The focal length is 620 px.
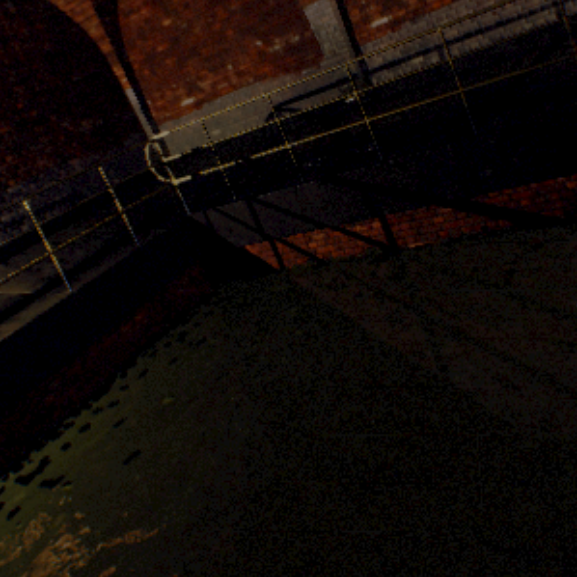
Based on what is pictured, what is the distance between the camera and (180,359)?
30.6 ft

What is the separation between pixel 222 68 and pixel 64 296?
200 inches

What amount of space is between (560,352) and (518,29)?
434cm

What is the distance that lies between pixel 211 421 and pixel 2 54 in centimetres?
678

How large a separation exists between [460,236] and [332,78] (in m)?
3.79

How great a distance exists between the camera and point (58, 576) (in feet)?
25.2

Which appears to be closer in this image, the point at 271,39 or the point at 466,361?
the point at 466,361

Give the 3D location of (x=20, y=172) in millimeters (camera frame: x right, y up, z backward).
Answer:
(-4329, 1927, -9989)

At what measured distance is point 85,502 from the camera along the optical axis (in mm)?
8002

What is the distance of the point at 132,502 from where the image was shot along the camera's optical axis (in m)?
8.51

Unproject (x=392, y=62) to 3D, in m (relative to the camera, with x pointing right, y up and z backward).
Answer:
(1.63, 3.53, -9.09)

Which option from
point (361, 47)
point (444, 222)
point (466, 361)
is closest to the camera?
point (444, 222)

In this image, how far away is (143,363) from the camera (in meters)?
8.82

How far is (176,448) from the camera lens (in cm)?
915

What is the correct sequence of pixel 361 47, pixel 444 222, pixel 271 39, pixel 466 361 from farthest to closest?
pixel 271 39
pixel 361 47
pixel 466 361
pixel 444 222

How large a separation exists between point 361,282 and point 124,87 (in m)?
6.47

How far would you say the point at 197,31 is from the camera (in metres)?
10.5

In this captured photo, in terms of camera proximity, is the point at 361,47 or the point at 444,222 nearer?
the point at 444,222

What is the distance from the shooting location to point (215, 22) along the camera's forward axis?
10239 mm

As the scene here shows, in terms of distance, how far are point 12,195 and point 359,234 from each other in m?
5.61

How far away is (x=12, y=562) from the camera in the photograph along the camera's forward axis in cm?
728

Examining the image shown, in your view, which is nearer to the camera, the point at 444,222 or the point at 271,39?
the point at 444,222

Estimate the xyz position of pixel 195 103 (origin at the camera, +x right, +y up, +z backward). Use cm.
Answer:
(-176, 355, -1135)
